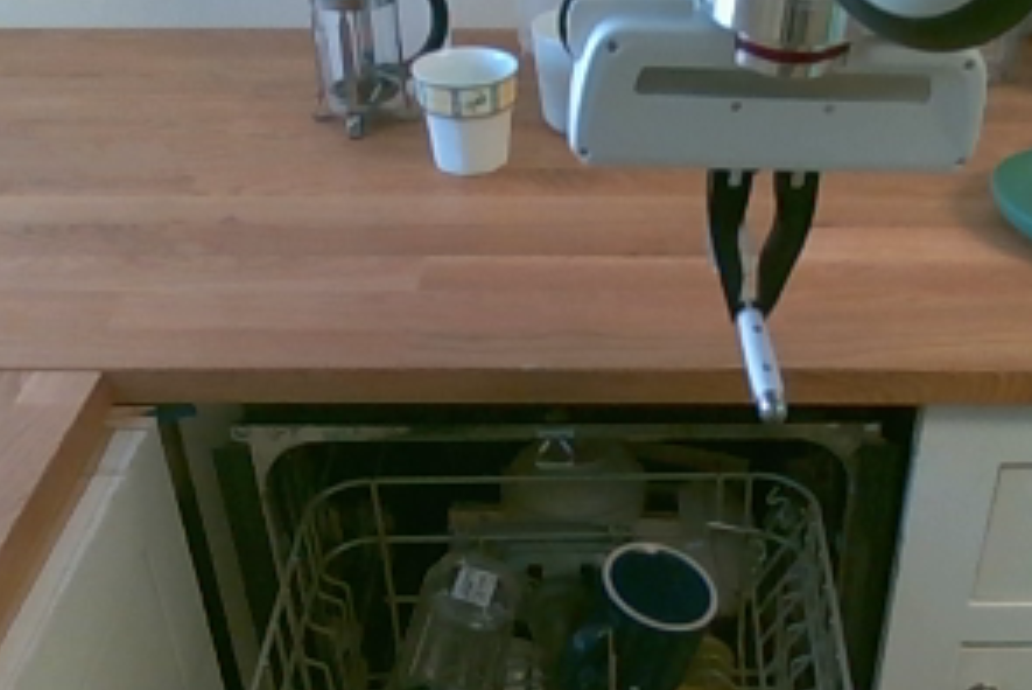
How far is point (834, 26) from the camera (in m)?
0.604
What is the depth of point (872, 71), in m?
0.648
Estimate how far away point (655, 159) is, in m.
0.675
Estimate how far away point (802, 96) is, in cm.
65.6
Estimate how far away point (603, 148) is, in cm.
66.9
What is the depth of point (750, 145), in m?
0.670
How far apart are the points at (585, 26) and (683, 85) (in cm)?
5.3
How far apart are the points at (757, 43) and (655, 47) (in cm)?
4.9
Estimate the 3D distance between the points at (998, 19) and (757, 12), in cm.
15.2
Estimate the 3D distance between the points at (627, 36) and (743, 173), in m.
0.097
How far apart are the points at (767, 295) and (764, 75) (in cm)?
13.2
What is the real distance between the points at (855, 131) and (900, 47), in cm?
17.1
